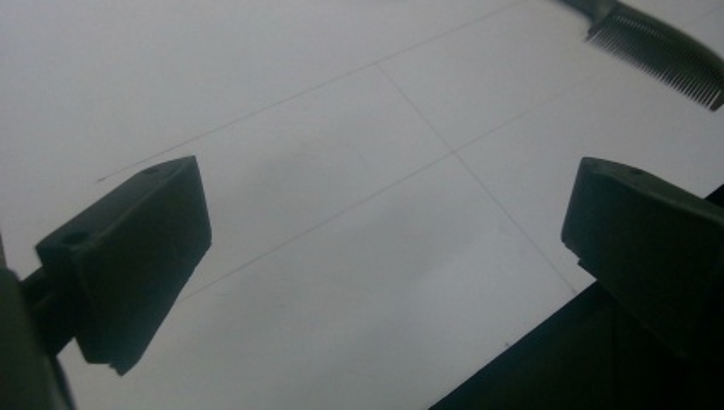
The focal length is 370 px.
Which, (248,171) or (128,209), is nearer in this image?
(128,209)

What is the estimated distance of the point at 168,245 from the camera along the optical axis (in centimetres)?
7.5

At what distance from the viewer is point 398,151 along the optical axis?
234mm

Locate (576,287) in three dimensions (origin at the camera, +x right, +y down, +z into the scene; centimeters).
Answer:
(11.6, 4.5, 19.8)

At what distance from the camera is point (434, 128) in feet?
0.798

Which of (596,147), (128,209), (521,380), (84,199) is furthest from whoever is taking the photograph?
(596,147)

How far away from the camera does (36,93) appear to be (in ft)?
0.791

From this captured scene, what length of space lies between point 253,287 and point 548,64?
261 millimetres

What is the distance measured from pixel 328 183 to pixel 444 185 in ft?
0.230

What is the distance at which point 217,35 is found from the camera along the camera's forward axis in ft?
0.910

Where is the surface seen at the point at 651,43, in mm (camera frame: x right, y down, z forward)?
(225, -124, 283)

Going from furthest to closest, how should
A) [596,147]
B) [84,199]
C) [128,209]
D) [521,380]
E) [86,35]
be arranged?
[86,35] > [596,147] > [84,199] > [521,380] > [128,209]

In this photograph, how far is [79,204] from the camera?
20.6 cm

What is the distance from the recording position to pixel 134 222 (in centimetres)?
6.6

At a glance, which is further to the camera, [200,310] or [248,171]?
[248,171]

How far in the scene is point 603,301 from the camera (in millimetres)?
195

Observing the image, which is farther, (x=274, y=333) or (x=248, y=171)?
(x=248, y=171)

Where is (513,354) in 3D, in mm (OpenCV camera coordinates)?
(75, 73, 180)

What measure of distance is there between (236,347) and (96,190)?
12.5cm

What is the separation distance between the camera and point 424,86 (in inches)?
10.27

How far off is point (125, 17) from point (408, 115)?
231 mm

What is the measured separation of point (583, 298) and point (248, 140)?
0.213m

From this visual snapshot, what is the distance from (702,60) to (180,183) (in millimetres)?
371
